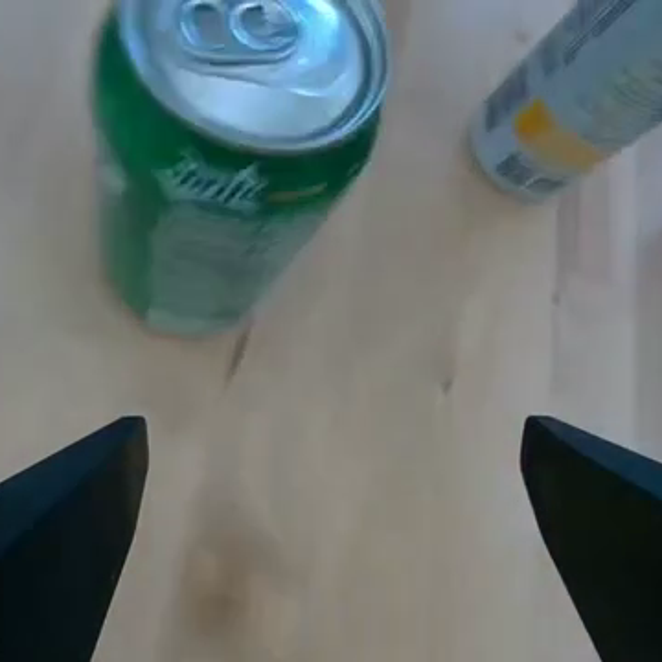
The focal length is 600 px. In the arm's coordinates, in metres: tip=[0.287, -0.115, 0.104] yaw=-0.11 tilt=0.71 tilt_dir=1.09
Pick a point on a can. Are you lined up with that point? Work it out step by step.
Can: at (241, 81)
Going straight down, the gripper lands at: (208, 483)
Error right in the image: about -0.020 m (measured in the arm's xy plane; from this camera angle, the point appears right of the landing spot)
Error up in the image: about 0.068 m
Image right, in the arm's axes = (cos(yaw), sin(yaw)) = (cos(-0.11), sin(-0.11)) = (0.994, -0.110)
Image up, in the arm's axes = (-sin(yaw), cos(yaw)) = (0.110, 0.994)
Move = error right * image right + error up * image up = -0.020 * (0.994, -0.110) + 0.068 * (0.110, 0.994) = (-0.012, 0.070) m
New position = tip + move = (0.287, -0.115) + (-0.012, 0.070) = (0.275, -0.045) m
Distance to move = sqrt((-0.012)^2 + 0.070^2) = 0.071 m
Lined up (within 0.02 m)? 0.071 >= 0.02, so no
